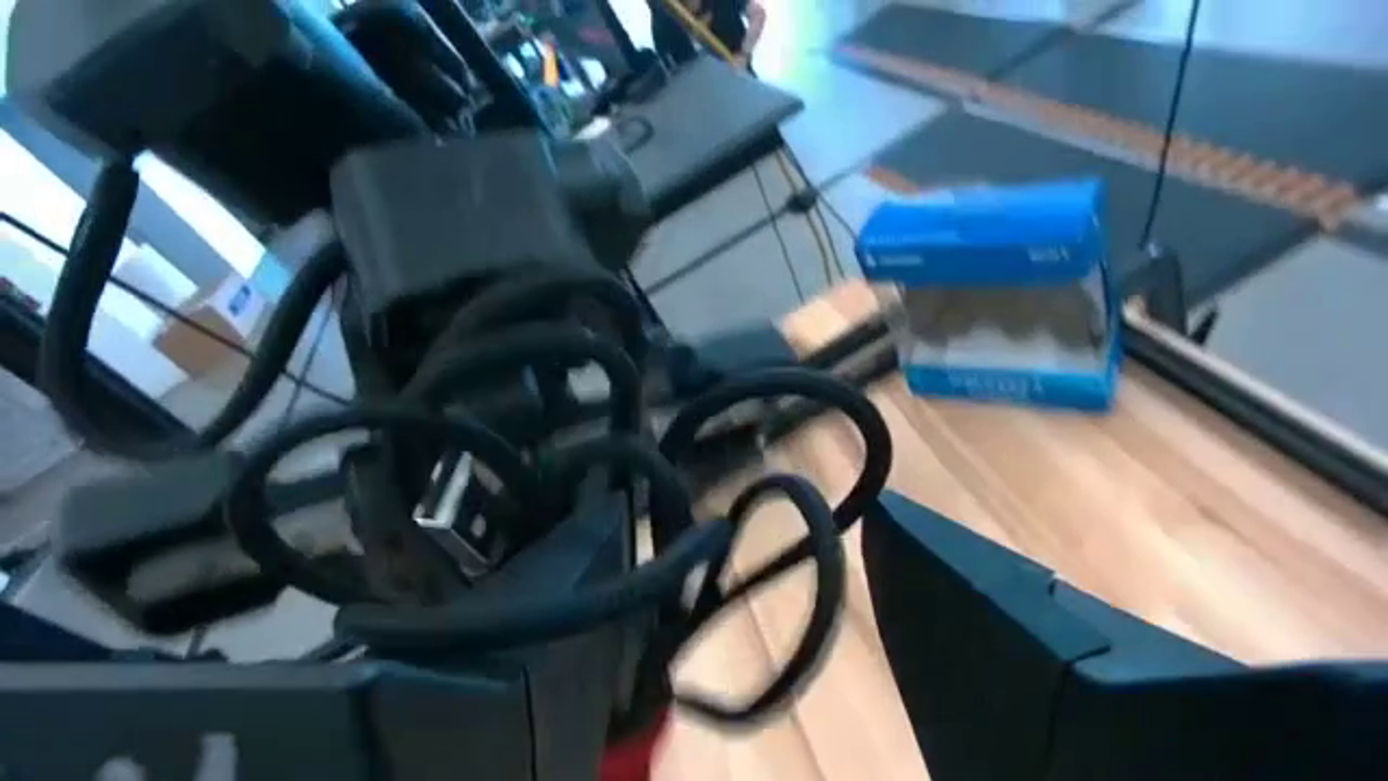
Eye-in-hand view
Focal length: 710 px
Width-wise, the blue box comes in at 179 millimetres.
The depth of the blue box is 525 millimetres.
